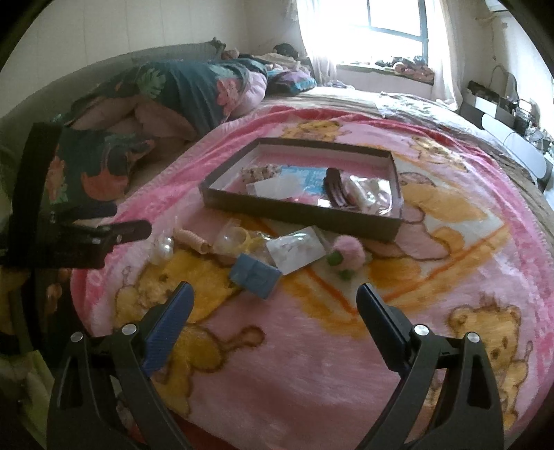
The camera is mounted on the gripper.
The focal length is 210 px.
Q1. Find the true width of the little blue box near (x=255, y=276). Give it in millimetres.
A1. roughly 30 millimetres

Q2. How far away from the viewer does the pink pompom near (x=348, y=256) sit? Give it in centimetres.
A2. roughly 20 centimetres

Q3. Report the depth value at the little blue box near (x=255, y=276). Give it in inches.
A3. roughly 8 inches

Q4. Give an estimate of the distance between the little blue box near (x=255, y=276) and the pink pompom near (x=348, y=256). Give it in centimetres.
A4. roughly 9 centimetres

